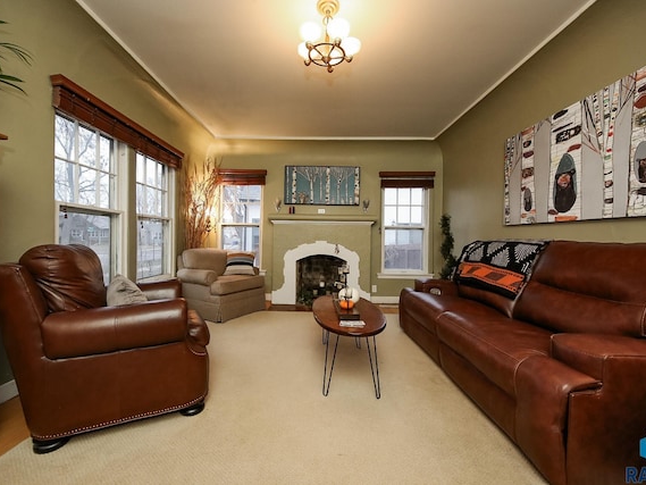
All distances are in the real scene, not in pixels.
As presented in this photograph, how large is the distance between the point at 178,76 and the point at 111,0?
890 millimetres

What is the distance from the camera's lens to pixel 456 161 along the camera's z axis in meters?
4.18

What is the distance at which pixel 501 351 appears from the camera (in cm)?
148

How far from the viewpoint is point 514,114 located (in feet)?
9.56

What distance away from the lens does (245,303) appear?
365cm

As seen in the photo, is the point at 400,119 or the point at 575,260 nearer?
the point at 575,260

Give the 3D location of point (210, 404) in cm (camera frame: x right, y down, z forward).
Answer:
(-72, 103, 169)

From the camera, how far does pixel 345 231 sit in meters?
4.53

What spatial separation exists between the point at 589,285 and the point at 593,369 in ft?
3.03

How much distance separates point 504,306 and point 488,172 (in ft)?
6.24

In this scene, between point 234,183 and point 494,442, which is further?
point 234,183

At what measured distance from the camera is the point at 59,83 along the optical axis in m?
1.87

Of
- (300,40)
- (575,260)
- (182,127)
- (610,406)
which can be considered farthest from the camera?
(182,127)

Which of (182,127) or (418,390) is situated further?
(182,127)

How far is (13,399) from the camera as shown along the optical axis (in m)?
1.69

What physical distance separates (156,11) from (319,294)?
155 inches

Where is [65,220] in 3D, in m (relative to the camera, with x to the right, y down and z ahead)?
(-2.10, -0.18, 2.12)

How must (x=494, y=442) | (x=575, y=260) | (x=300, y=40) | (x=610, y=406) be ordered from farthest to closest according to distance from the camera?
1. (x=300, y=40)
2. (x=575, y=260)
3. (x=494, y=442)
4. (x=610, y=406)

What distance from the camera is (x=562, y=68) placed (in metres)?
2.33

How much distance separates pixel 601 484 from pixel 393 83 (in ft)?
10.7

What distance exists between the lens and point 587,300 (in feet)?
5.70

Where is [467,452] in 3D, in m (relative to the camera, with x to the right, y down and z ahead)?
(0.72, 1.06, 1.40)

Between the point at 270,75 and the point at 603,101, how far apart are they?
274 centimetres
